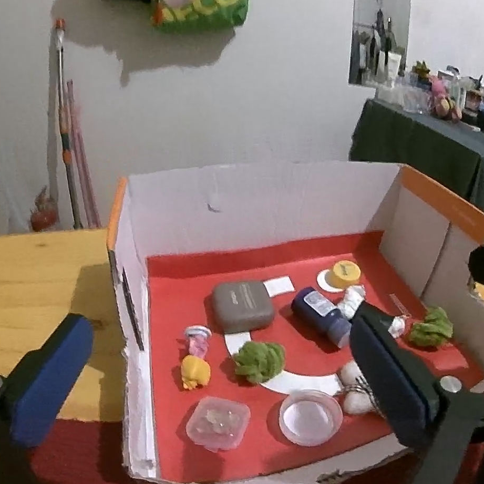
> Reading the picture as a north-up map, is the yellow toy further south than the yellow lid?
Yes
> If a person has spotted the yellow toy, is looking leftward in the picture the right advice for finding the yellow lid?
No
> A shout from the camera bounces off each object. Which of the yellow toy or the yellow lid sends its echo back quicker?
The yellow toy
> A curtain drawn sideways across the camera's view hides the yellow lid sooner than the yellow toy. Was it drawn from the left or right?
Right
